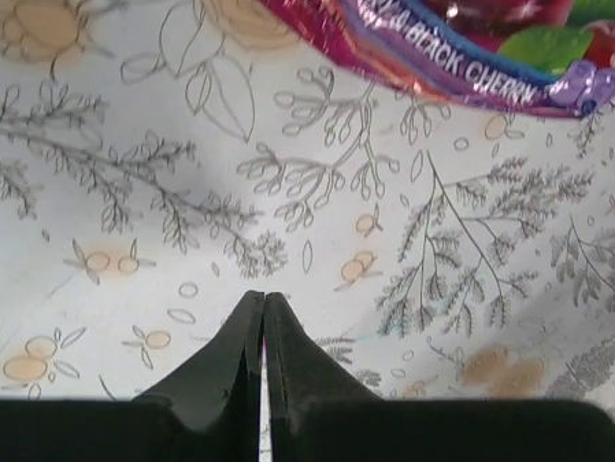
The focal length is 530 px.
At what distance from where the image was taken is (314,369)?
0.090 metres

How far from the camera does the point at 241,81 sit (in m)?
0.139

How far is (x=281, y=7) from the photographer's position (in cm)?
11.5

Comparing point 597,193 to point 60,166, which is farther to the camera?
point 597,193

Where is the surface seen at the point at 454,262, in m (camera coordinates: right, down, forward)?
(0.058, 0.013, 0.218)

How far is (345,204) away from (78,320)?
93 mm

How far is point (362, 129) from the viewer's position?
0.163m

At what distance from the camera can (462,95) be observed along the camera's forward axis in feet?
0.452

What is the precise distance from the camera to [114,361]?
0.177 metres

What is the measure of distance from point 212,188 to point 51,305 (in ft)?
0.197

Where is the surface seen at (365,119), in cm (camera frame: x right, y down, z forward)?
(1.7, -3.3, 16.1)

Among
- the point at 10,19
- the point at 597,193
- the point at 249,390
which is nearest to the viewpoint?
the point at 249,390

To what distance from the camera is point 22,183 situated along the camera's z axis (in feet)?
0.428

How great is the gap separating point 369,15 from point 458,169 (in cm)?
8.5

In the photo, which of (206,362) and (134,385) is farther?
(134,385)

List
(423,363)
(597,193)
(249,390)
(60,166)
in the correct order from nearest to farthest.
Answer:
(249,390) → (60,166) → (597,193) → (423,363)

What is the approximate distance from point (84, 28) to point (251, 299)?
0.075 m

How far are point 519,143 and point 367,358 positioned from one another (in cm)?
10.7

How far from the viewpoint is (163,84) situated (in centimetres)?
13.1

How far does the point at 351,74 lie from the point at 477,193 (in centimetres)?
7.6

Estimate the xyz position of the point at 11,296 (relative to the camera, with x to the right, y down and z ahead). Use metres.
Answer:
(-0.085, 0.019, 0.147)

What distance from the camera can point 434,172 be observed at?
18.5cm

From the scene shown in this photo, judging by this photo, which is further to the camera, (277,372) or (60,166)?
(60,166)
